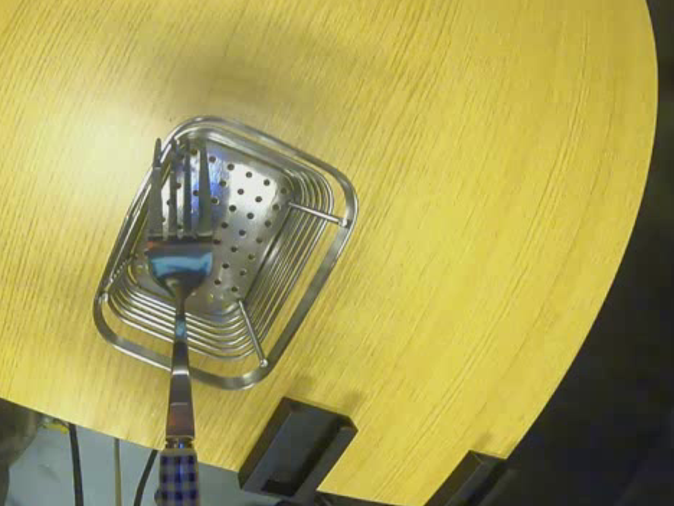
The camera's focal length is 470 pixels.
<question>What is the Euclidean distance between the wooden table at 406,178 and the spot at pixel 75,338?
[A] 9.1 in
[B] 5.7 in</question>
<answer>[A] 9.1 in</answer>
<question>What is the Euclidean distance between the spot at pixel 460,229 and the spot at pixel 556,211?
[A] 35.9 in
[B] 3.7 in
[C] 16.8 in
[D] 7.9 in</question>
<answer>[B] 3.7 in</answer>
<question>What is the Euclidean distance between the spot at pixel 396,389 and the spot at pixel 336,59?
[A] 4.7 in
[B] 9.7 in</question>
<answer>[B] 9.7 in</answer>
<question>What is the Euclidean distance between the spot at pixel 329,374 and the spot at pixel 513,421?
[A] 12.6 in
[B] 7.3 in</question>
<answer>[B] 7.3 in</answer>
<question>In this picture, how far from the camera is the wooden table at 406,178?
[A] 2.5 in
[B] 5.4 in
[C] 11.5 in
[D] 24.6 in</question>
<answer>[C] 11.5 in</answer>
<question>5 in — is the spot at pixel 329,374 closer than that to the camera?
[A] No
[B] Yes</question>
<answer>[A] No</answer>
